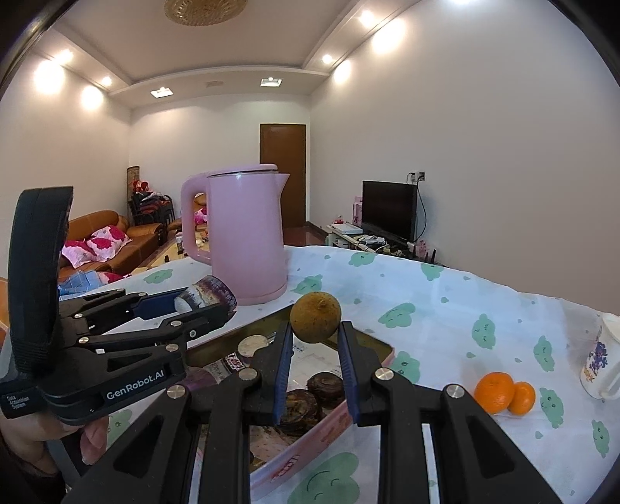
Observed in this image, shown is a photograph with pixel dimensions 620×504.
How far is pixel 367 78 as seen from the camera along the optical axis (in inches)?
79.14

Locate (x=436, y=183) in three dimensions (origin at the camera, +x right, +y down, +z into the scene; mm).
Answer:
(904, -606, 1503)

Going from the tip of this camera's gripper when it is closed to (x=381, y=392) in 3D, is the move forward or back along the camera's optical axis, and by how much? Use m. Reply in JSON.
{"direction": "back", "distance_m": 0.059}

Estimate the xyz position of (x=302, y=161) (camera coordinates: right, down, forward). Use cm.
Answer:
(-18.2, -197.2, 419.8)

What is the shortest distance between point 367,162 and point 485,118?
4.912 ft

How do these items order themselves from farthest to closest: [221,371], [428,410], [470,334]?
[470,334]
[221,371]
[428,410]

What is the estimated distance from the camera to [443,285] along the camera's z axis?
1.160ft

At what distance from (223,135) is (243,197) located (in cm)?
423.3

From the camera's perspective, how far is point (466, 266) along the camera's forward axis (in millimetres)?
1325

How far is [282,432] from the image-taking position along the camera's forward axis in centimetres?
17.0

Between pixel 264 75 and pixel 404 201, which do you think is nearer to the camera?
pixel 404 201

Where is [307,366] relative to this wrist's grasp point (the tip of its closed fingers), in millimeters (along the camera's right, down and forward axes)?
(-6, 78, 128)

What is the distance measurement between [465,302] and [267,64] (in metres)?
3.980

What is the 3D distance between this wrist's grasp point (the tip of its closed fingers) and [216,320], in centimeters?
7.4

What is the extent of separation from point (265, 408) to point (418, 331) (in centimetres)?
30.2

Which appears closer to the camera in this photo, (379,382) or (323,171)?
(379,382)

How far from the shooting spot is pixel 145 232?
2.686 metres

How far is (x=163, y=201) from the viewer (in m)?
3.311

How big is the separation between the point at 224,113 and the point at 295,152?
1556 mm

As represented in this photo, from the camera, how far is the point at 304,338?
0.375 ft

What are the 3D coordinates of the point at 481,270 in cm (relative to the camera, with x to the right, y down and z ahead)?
(104.5, 2.7, 120.8)

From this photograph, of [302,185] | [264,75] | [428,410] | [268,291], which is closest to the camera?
[428,410]

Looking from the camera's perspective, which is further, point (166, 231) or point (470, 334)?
point (166, 231)

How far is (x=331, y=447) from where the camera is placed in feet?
0.520

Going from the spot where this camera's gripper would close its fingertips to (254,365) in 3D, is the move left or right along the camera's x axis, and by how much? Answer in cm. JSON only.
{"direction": "left", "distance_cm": 2.4}

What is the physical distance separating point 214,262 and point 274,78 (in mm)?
4079

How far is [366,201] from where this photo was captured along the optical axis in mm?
2224
